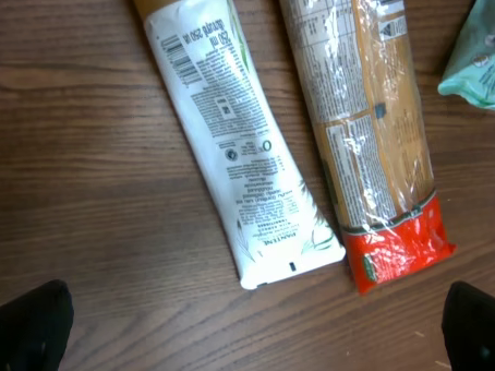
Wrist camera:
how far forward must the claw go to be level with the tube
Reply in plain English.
0.122 m.
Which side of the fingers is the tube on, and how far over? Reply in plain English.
It comes to 0.010 m left.
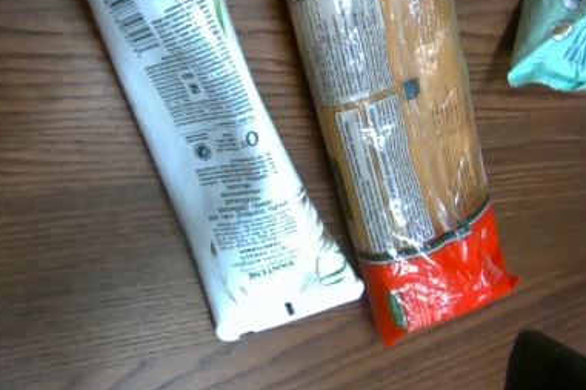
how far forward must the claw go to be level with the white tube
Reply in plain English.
0.119 m.
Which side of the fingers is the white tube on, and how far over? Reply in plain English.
It comes to 0.013 m left.
